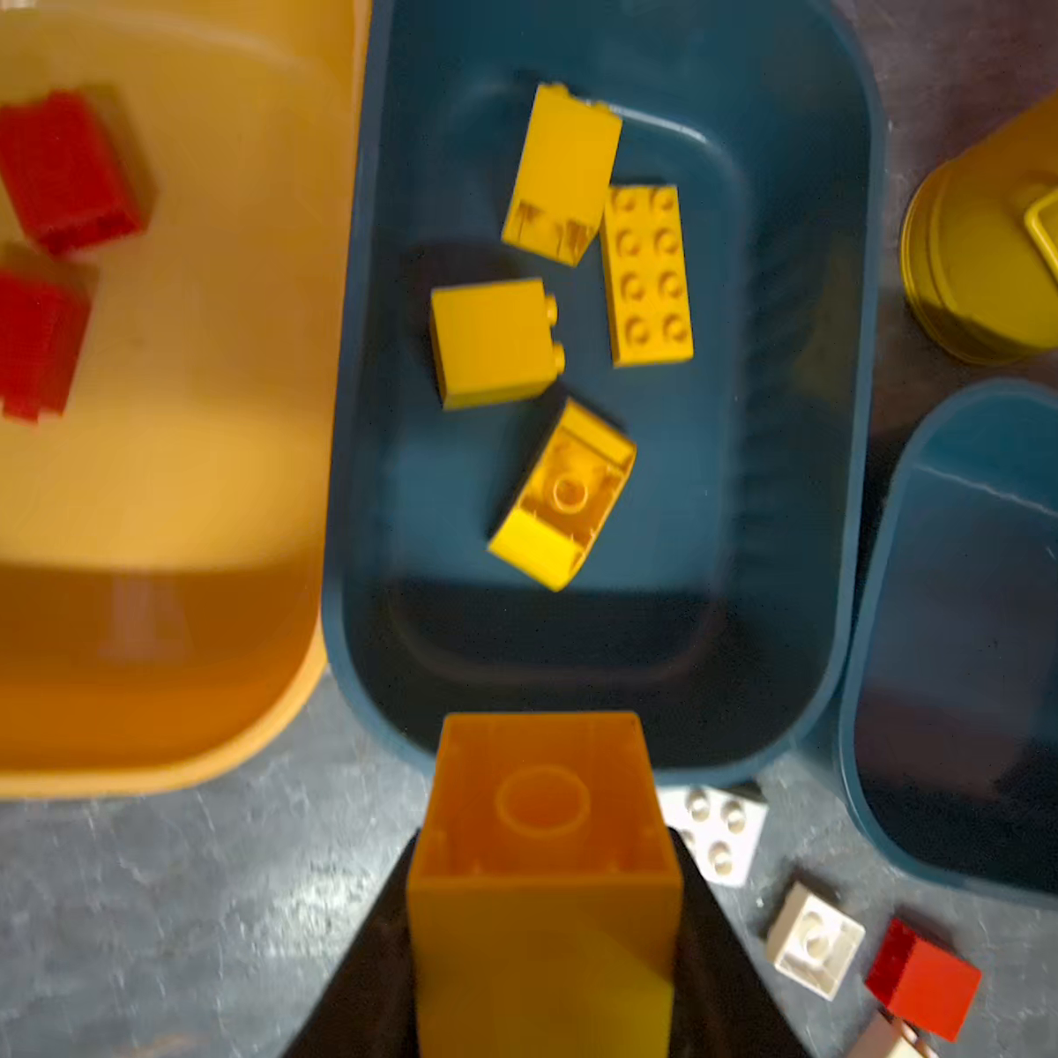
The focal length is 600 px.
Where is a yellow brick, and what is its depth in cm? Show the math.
Pixel: (645, 273)
Opposite edges: (605, 278), (685, 270)
Size in pixels = √((685 − 605)² + (278 − 270)²) = 80 px
Physical size ≈ 3.3 cm
Distance from the camera = focal length × physical size / size in pixels = 600 × 3.3 / 80 = 24.8 cm
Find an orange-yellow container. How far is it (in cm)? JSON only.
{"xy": [4, 607], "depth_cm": 20.3}
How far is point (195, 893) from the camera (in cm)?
21.9
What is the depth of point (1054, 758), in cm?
28.5
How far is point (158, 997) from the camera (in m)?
0.22
